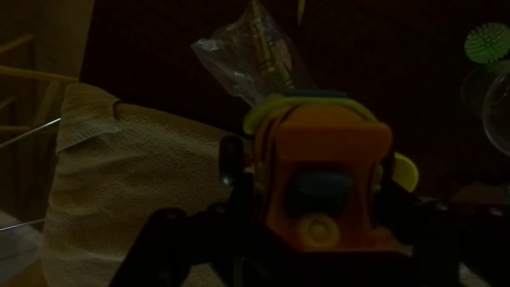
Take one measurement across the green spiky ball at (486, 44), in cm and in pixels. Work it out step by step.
Physical size ≈ 4.0 cm
Edges: (486, 23), (486, 63)
Size in pixels = 63 - 23 = 40 px
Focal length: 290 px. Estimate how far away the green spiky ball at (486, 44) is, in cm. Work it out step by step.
Distance from the camera = focal length · physical size / size in pixels = 290 · 4.0 / 40 = 29.0 cm
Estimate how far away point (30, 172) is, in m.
1.57
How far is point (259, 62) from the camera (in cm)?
36.3
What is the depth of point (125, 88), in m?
0.43
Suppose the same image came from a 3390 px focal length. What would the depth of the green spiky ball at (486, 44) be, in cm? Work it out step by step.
Distance from the camera = focal length · physical size / size in pixels = 3390 · 4.0 / 40 = 339.0 cm
